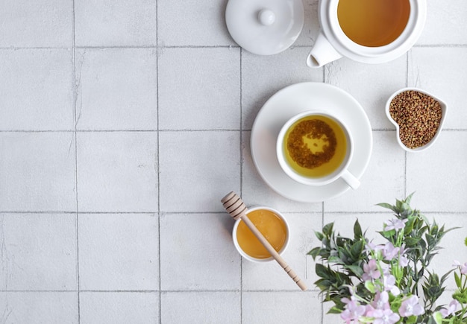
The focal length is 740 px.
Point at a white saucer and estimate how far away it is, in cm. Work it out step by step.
Pixel: (297, 106)
Edge pixels: (259, 174), (356, 101)
Span in the image = √((356 − 259)² + (174 − 101)²) = 121 px
Physical span ≈ 14.6 cm
Depth = focal length × physical span ÷ span in the image = 740 × 14.6 ÷ 121 = 89.3 cm
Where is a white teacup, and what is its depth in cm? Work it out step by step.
Pixel: (323, 145)
Edge pixels: (283, 125), (359, 182)
Span in the image = √((359 − 283)² + (182 − 125)²) = 95 px
Physical span ≈ 11.3 cm
Depth = focal length × physical span ÷ span in the image = 740 × 11.3 ÷ 95 = 88.0 cm
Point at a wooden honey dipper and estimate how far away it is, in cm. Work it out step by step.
Pixel: (241, 213)
Edge pixels: (226, 195), (305, 290)
Span in the image = √((305 − 226)² + (290 − 195)²) = 124 px
Physical span ≈ 14.6 cm
Depth = focal length × physical span ÷ span in the image = 740 × 14.6 ÷ 124 = 87.1 cm
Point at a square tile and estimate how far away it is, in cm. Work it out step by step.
Pixel: (198, 169)
Edge pixels: (160, 209), (235, 132)
Span in the image = √((235 − 160)² + (209 − 132)²) = 107 px
Physical span ≈ 13.4 cm
Depth = focal length × physical span ÷ span in the image = 740 × 13.4 ÷ 107 = 92.7 cm
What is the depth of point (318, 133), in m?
0.880
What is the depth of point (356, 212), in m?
0.923
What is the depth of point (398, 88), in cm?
91.0
